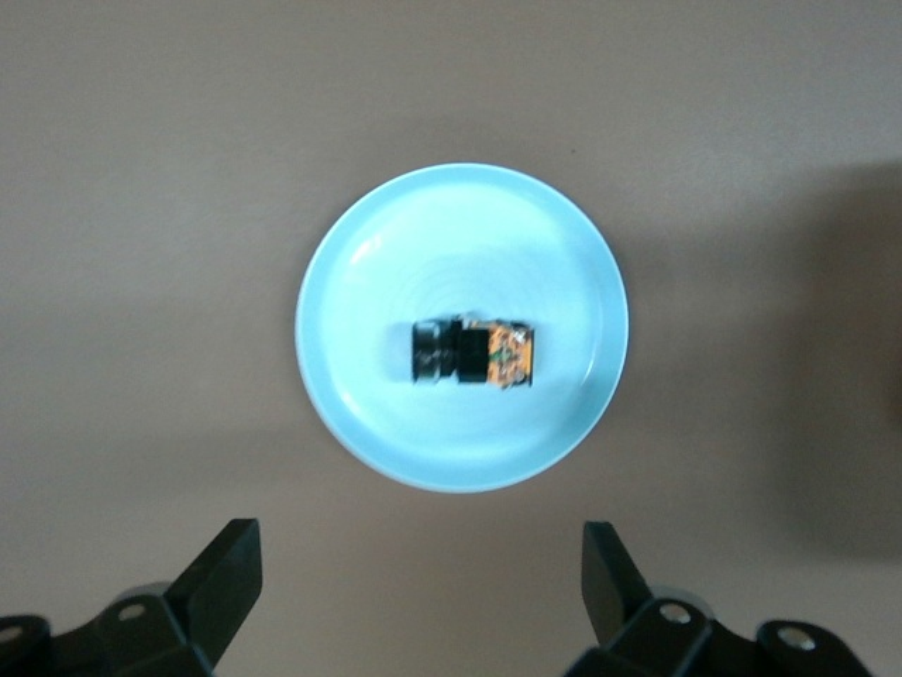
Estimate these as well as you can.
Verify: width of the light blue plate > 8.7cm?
yes
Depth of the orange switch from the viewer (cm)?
approximately 29.6cm
